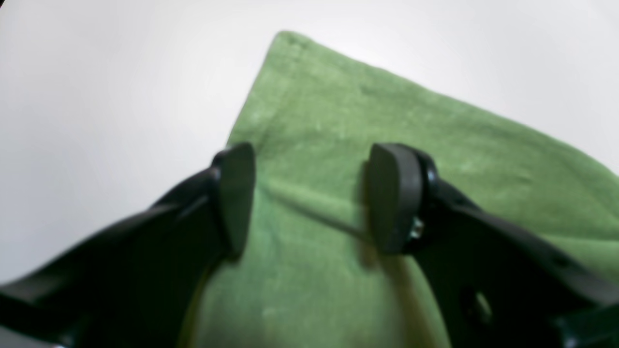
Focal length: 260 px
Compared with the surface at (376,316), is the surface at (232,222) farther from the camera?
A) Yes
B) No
B) No
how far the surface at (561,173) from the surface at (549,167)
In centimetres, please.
0.7 cm
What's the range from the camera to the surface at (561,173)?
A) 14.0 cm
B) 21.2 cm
A) 14.0 cm
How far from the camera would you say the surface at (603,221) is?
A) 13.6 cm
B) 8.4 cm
A) 13.6 cm
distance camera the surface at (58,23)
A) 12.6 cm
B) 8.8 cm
A) 12.6 cm
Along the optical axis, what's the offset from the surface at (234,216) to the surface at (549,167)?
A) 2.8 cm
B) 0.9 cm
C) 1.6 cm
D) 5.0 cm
D) 5.0 cm
